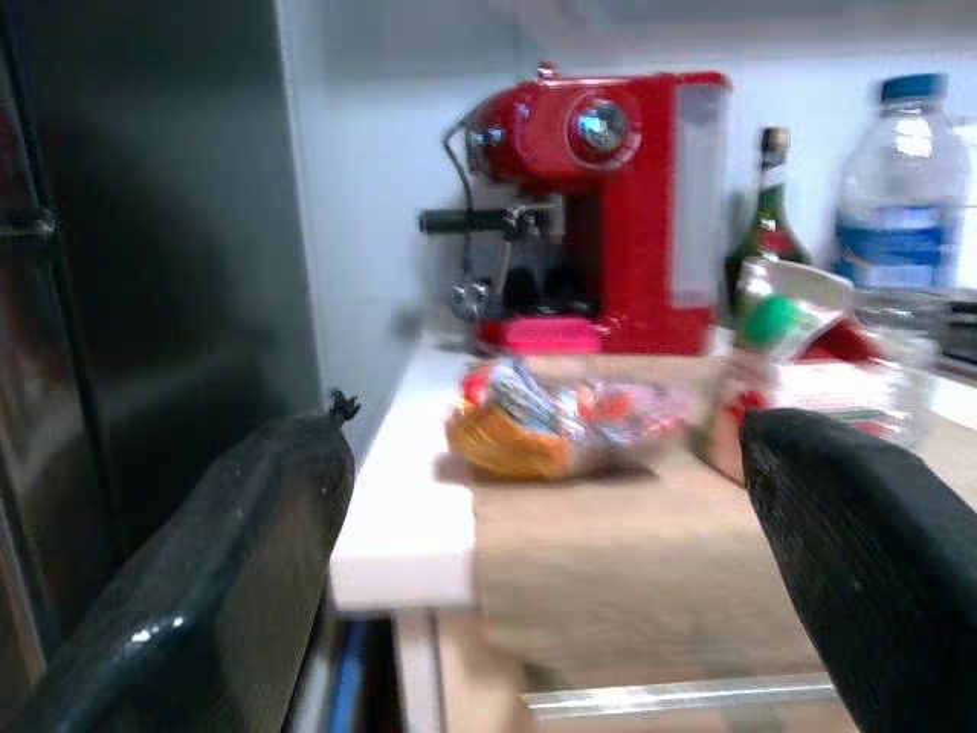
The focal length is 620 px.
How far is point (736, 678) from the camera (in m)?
0.32
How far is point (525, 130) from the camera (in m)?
0.59
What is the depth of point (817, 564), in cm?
7.8
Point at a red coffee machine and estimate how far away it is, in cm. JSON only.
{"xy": [608, 161], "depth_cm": 59.1}
